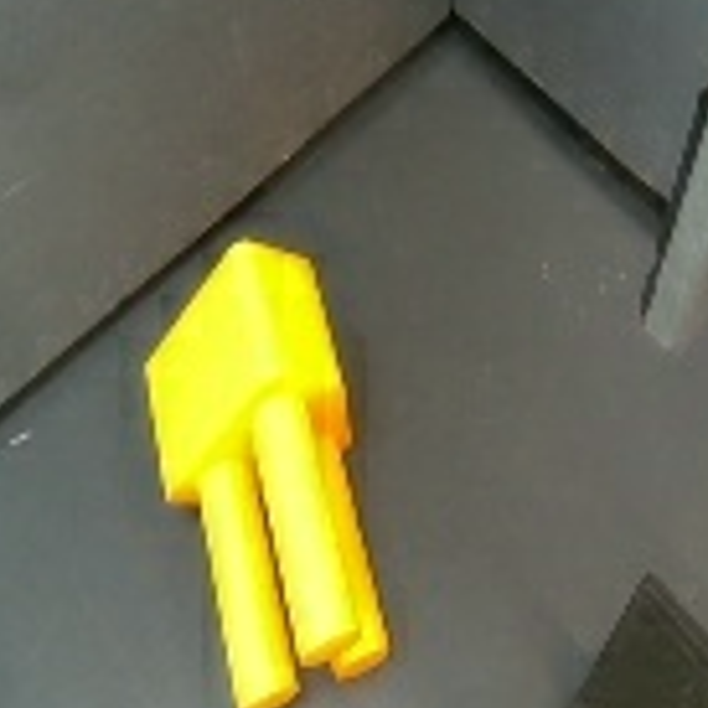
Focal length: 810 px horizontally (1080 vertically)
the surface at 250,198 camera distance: 368 mm.
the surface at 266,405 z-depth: 260 mm.
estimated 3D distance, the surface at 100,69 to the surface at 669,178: 239 mm.
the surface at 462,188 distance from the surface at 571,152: 53 mm.
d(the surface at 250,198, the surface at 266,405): 127 mm.
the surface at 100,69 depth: 327 mm.
